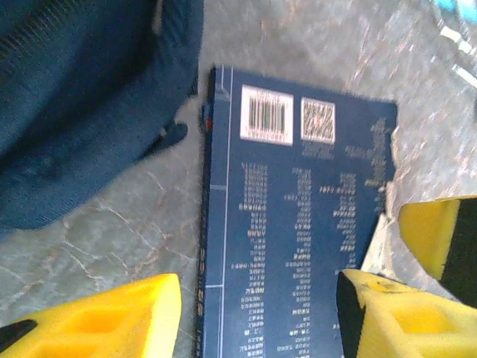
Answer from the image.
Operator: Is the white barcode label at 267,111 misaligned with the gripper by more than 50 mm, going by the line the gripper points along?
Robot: No.
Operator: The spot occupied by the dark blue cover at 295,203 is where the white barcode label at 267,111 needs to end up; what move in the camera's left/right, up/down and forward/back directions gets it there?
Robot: Right by 16 mm, down by 52 mm, back by 0 mm.
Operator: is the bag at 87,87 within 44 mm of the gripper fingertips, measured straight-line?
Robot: No.
